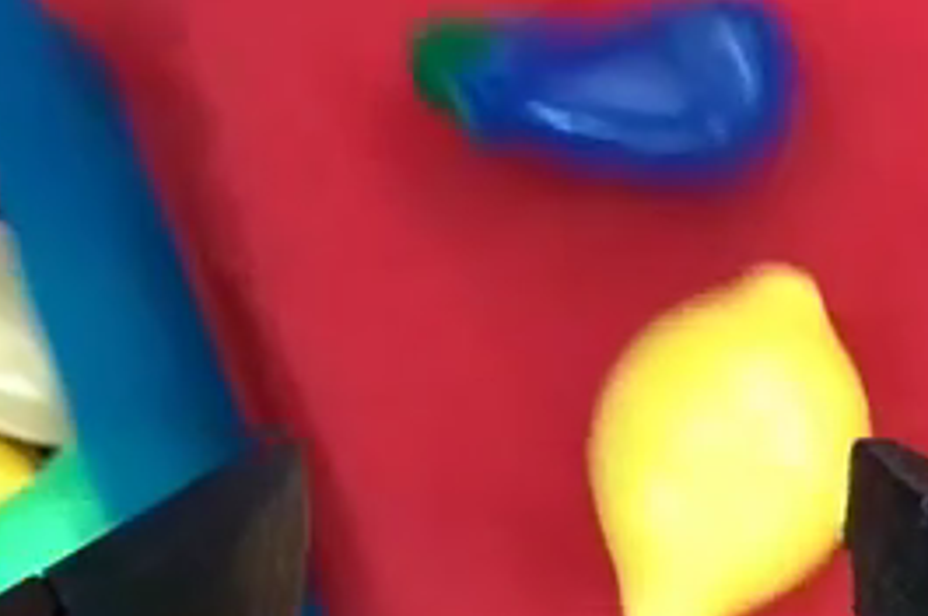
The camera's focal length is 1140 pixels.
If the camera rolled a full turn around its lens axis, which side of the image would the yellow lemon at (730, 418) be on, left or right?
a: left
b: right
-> b
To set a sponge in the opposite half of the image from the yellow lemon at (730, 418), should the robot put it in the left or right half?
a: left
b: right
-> a
